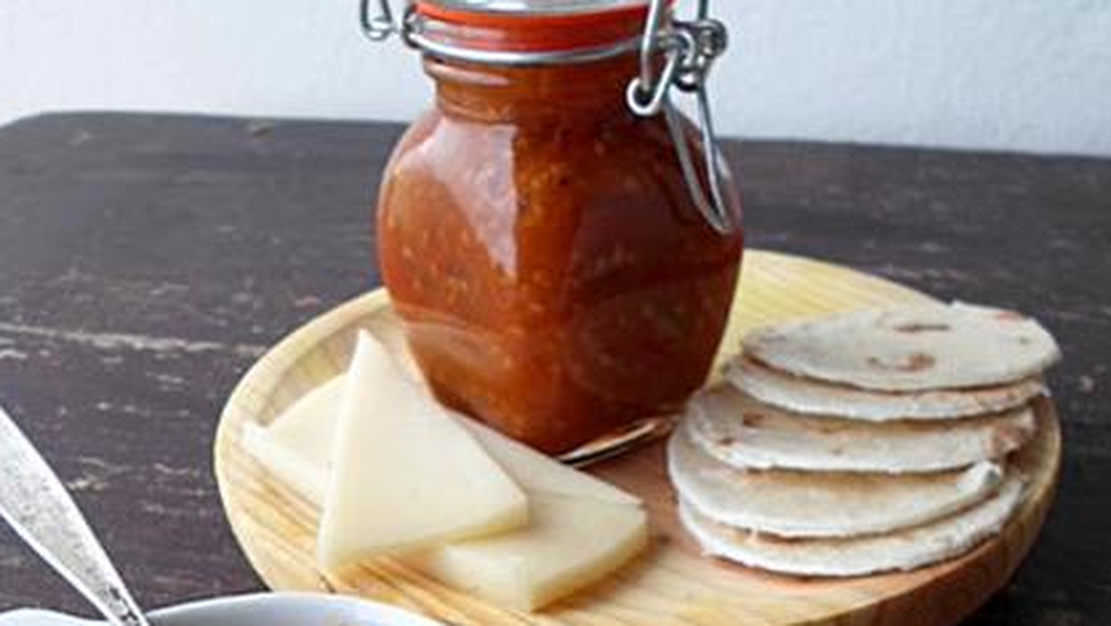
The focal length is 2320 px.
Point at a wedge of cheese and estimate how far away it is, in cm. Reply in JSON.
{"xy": [480, 563], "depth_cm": 47.2}
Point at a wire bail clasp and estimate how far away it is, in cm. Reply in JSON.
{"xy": [686, 73], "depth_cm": 50.0}
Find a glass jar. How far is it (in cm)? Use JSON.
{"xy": [555, 169], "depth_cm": 49.5}
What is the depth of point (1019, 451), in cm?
51.0
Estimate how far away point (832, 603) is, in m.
0.47
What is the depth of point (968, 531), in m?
0.48
